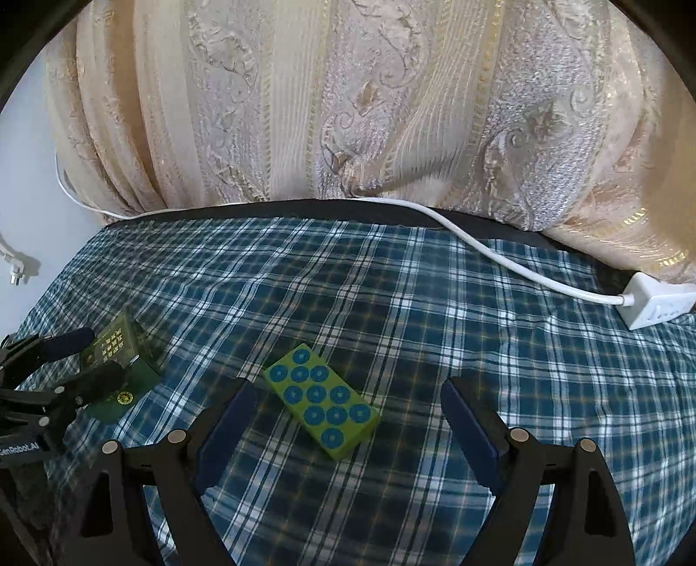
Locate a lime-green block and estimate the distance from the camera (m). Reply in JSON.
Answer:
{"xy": [322, 405], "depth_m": 0.123}

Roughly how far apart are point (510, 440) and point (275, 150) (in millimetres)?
322

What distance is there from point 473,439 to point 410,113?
0.238 metres

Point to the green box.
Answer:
(118,357)

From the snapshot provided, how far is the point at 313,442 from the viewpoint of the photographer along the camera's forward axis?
124mm

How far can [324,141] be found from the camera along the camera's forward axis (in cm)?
23.2

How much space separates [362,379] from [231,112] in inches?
12.14

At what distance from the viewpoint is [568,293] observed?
164 mm

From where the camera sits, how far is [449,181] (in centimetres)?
22.8

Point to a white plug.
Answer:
[13, 268]

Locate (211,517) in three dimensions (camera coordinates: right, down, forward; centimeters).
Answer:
(-7.1, 10.8, 9.2)

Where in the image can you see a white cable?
(498, 257)

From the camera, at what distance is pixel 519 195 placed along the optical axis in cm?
17.9

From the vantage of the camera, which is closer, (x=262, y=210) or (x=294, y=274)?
(x=294, y=274)

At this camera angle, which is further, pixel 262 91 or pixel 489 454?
pixel 262 91

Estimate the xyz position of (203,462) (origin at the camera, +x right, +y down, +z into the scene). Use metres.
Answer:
(-0.043, 0.045, 0.061)

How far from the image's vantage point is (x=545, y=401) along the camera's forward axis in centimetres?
11.9

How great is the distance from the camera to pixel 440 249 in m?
0.221

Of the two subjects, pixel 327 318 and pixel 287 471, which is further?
pixel 327 318

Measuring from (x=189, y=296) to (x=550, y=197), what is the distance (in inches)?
12.62

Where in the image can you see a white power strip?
[657, 305]

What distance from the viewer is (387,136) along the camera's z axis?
0.213 m
